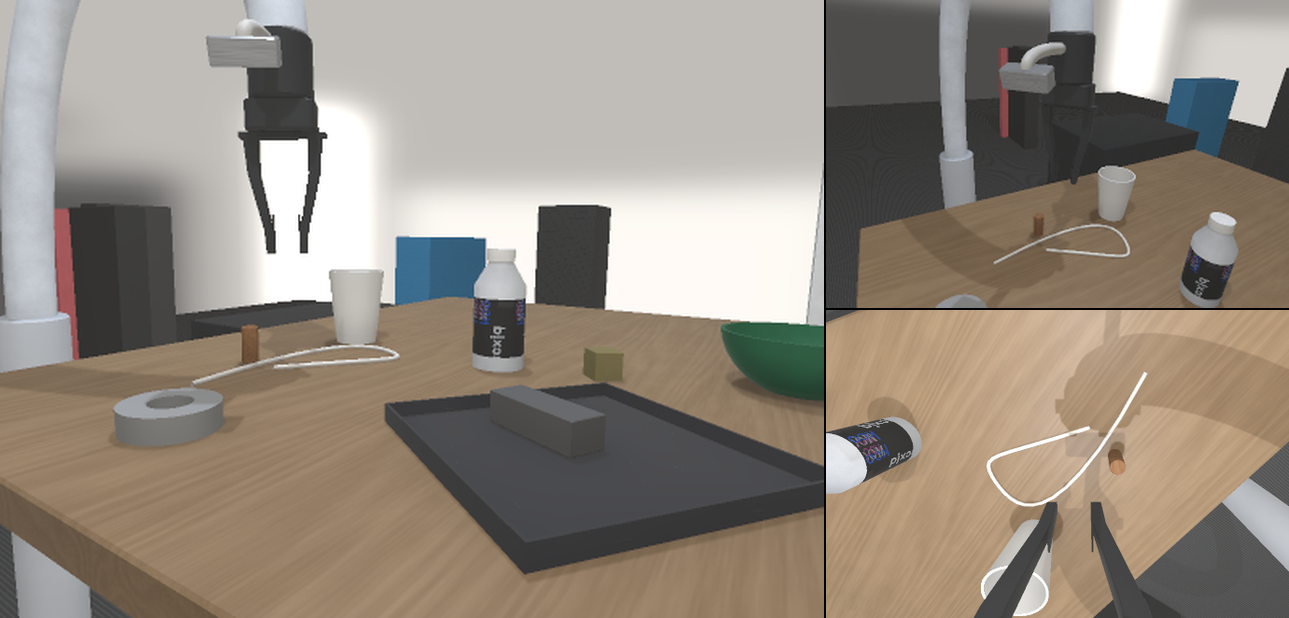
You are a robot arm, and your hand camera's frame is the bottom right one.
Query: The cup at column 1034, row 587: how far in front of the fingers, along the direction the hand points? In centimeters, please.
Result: approx. 5.1 centimeters
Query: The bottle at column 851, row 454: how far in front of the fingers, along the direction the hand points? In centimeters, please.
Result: approx. 4.1 centimeters
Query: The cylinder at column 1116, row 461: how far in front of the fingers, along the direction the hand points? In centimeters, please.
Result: approx. 7.8 centimeters
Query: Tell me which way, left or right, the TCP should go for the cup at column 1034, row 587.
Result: left
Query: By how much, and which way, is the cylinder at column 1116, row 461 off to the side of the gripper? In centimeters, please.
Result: right by 4.3 centimeters
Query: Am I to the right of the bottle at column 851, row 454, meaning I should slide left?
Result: yes
